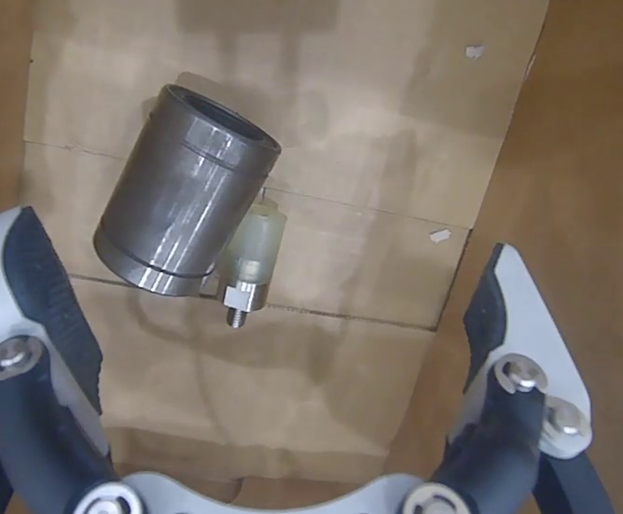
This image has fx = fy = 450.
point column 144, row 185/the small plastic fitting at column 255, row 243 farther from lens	the small plastic fitting at column 255, row 243
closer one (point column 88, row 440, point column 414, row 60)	point column 88, row 440
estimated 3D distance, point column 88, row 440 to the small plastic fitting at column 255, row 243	134 mm
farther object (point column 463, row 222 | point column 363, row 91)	point column 463, row 222
